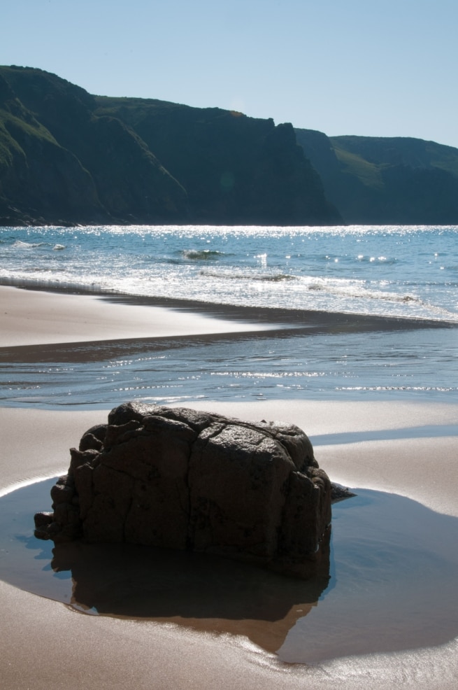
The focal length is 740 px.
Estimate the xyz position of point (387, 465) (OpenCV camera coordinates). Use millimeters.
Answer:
(1039, 789, 4820)

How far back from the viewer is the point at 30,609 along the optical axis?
9.59ft

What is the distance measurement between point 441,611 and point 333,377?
501cm

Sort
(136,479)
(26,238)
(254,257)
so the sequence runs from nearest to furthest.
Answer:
1. (136,479)
2. (254,257)
3. (26,238)

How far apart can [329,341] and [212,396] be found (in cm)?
437

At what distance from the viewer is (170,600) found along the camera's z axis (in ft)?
9.98

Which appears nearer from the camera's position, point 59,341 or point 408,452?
point 408,452

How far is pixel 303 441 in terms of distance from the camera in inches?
148

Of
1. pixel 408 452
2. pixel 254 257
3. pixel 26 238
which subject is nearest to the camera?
pixel 408 452

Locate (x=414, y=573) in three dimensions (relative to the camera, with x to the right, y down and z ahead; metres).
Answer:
(0.84, 1.03, 3.33)

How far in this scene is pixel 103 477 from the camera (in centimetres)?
365

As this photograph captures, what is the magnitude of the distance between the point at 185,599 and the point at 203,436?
794 mm

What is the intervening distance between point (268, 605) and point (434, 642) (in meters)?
0.67

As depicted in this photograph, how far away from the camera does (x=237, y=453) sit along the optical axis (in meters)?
3.44

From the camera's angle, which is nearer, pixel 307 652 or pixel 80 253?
pixel 307 652

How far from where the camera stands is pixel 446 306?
16.9 meters

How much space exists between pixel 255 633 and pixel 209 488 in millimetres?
817

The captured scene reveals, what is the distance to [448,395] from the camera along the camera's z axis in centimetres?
711

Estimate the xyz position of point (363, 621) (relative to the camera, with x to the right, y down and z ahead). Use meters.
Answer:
(0.53, 1.09, 2.91)

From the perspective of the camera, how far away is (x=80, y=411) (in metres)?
6.14

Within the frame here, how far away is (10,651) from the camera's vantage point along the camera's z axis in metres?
2.62

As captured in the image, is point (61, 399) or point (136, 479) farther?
point (61, 399)

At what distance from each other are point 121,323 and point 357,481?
8.43 m
